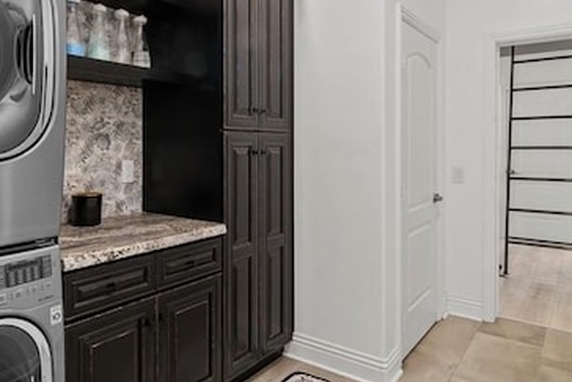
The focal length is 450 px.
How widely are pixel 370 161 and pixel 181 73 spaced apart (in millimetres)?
1150

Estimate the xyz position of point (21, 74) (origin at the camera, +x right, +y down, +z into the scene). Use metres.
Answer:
(-0.73, -0.32, 1.12)

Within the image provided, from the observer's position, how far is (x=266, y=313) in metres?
2.59

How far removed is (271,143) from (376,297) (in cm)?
103

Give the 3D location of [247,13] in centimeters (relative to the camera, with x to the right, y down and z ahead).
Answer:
(-21, -96, 232)

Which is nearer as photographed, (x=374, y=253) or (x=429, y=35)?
(x=374, y=253)

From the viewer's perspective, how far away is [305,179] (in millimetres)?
2779

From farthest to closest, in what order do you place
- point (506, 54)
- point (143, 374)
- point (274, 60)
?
point (506, 54), point (274, 60), point (143, 374)

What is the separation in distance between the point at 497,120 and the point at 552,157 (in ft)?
8.56

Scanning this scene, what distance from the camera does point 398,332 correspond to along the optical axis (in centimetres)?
270

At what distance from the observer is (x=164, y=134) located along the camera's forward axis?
2.40m

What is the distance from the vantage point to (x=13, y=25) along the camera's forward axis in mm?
1083

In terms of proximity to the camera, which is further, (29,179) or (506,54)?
(506,54)

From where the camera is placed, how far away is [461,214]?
11.9 ft

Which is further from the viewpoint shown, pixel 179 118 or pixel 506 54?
pixel 506 54

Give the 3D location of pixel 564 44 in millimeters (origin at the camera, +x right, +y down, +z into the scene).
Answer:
(2933, -1583, 5071)

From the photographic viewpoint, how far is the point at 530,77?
5.67 m

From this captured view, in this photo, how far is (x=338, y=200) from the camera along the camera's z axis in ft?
8.79

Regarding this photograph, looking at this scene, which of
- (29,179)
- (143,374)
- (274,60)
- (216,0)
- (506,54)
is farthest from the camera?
(506,54)

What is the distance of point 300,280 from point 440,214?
1.37 metres

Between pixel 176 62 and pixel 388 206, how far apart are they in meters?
1.42

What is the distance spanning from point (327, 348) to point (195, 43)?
1909 mm

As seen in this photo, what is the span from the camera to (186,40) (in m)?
2.29
